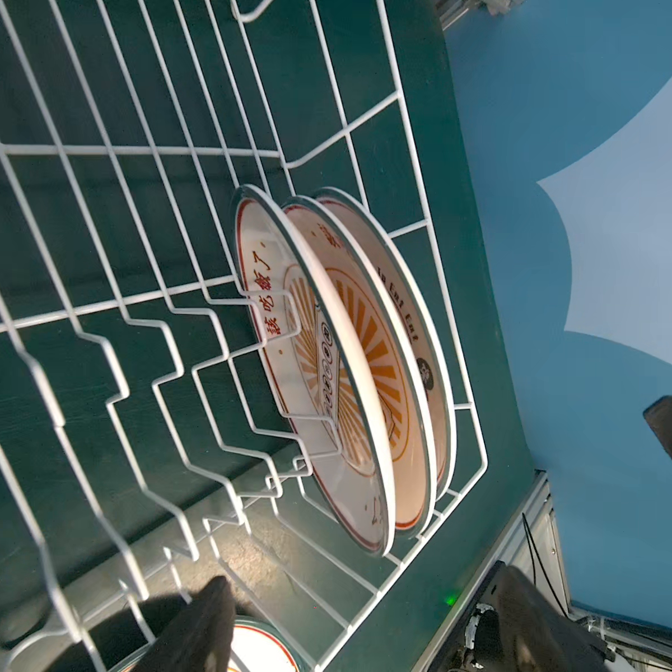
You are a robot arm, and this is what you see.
> For alignment with the round white plate near [390, 332], how should the TCP move across and up or down in its own frame? Report lengths in centimetres. Digits only. Use signs: + is right and down.
1.1, -2.7
> Do you know how far the fingertips are from the rack near [204, 537]? Report lengths in centimetres. Digits only.
21.3
> In gripper-forward terms, how far away is the round white plate near [390, 332] from the tips? Report lengths in centimetres. Digits only.
7.9
